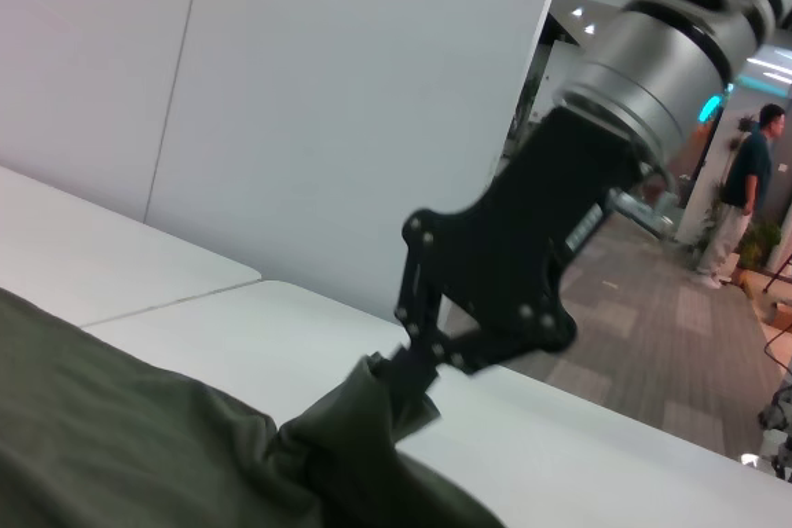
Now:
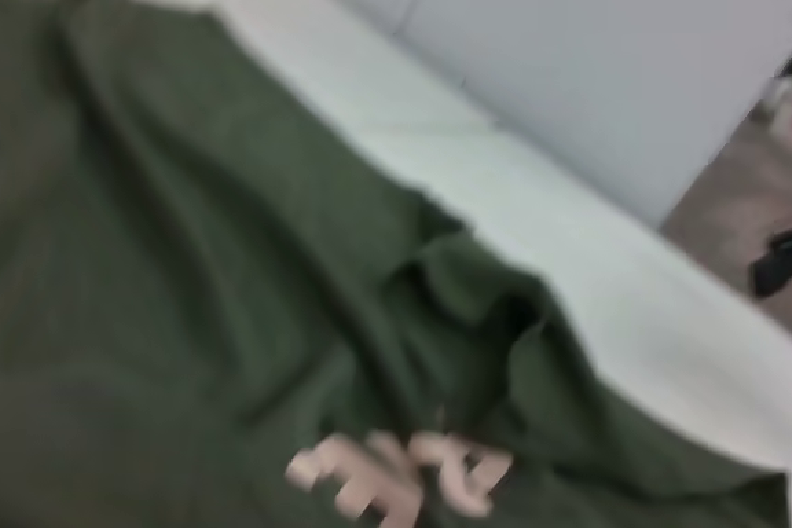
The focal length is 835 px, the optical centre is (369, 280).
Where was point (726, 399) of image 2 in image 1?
[539, 485]
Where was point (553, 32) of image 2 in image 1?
[288, 180]
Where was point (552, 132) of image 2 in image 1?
[318, 271]
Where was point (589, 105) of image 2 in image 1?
[342, 237]
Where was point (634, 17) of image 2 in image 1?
[355, 149]
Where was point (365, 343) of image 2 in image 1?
out of view
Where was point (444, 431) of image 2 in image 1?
out of view
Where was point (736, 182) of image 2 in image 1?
hidden
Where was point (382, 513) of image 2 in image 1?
out of view
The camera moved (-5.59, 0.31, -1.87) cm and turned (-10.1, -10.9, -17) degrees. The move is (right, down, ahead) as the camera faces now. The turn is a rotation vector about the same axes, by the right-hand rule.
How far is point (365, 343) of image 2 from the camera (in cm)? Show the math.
In image 1: out of view, so can't triangulate
Depth ≈ 41.8 cm
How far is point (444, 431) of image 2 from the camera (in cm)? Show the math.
In image 1: out of view, so can't triangulate
Depth ≈ 40.6 cm
